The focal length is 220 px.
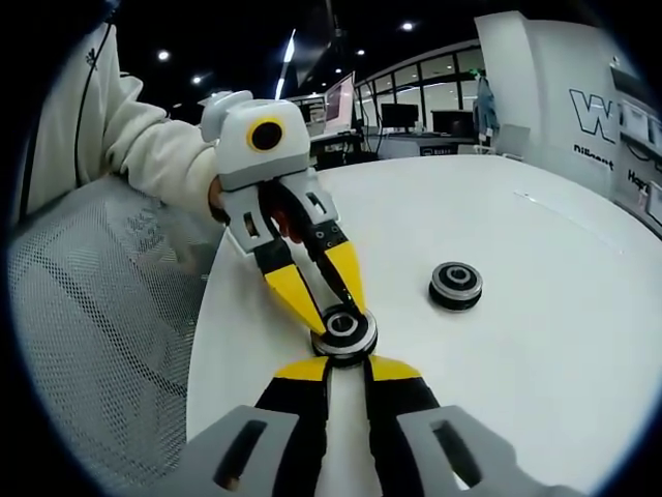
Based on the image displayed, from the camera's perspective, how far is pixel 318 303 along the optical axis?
17.6 cm

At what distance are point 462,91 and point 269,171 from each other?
404.9 cm

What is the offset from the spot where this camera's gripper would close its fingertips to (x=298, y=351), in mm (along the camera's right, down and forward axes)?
(-33, 5, 13)

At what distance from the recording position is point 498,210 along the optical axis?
0.285 m

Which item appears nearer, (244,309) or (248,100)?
(248,100)

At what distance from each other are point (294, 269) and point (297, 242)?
66mm

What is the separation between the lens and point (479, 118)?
167.3cm

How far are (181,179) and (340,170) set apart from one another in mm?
515

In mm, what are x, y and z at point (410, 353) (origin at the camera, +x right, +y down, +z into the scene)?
(44, 63, 125)

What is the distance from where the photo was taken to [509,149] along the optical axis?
1.556 meters

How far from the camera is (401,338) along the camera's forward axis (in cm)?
13.6

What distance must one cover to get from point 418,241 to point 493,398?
0.600ft

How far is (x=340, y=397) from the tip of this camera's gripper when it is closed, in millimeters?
28

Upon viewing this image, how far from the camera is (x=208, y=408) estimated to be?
0.320ft

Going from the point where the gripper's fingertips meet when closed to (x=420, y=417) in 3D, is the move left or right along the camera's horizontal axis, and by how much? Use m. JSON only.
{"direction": "right", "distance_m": 0.023}

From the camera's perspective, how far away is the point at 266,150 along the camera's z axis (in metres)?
0.141

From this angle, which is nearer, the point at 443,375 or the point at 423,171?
the point at 443,375

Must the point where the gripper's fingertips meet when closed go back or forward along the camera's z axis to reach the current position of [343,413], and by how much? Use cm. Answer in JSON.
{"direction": "back", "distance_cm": 2.8}

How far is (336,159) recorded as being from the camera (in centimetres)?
340.4

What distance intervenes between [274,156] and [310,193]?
0.041 metres

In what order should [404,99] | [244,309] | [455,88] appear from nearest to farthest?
[244,309]
[455,88]
[404,99]

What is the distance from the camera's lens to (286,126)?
0.136 meters

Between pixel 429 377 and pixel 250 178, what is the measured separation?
0.612 feet

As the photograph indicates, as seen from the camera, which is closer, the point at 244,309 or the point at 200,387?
the point at 200,387

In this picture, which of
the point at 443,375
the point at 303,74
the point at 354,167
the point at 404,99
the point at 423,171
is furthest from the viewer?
the point at 404,99

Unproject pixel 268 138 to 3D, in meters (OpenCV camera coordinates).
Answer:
(-0.052, -0.083, 0.135)

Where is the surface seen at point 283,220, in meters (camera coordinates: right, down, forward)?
(-0.052, -0.031, 0.193)
